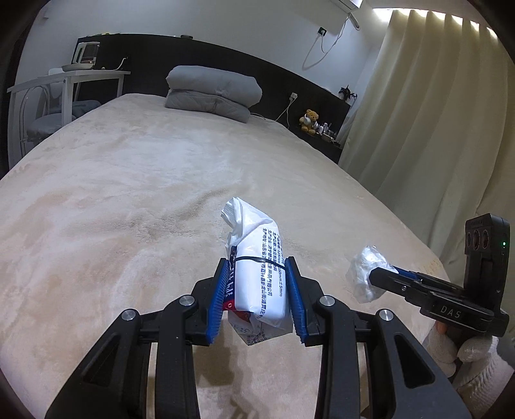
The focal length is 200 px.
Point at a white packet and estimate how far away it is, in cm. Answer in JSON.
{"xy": [256, 285], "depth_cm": 9.3}
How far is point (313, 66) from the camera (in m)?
1.618
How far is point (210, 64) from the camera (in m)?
1.318
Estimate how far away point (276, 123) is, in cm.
169.8
